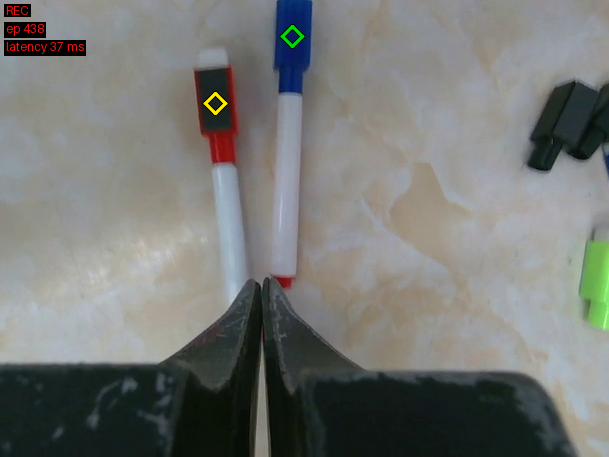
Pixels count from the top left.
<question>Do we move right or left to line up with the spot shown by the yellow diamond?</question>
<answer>left</answer>
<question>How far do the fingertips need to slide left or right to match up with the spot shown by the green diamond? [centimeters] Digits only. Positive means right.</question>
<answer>1.1</answer>
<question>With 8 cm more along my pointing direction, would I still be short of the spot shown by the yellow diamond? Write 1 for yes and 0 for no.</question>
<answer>0</answer>
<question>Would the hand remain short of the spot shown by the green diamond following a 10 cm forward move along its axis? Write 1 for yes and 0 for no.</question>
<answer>0</answer>
